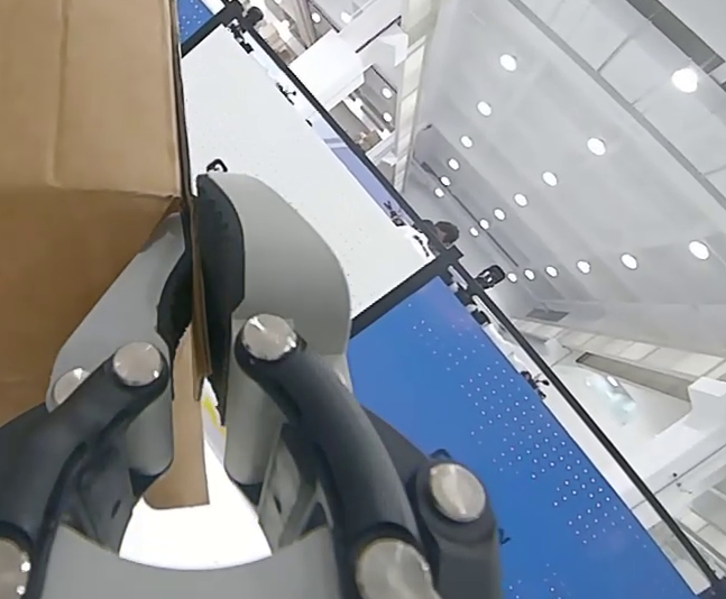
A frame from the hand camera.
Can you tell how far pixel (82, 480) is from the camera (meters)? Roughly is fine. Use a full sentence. Seen from the camera, pixel (82, 480) lies at a depth of 0.07 m.
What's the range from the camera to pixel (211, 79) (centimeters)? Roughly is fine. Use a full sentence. Looking through the camera, pixel (211, 79) is about 192 cm away.
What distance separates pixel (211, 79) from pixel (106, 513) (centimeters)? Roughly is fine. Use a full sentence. Taking depth into account, pixel (211, 79) and pixel (106, 513) are 210 cm apart.
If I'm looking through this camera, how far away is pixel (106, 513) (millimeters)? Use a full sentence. Pixel (106, 513) appears at a camera distance of 76 mm.
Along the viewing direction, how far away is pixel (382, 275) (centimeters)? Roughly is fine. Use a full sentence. The depth of pixel (382, 275) is 202 cm.
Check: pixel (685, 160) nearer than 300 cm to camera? no
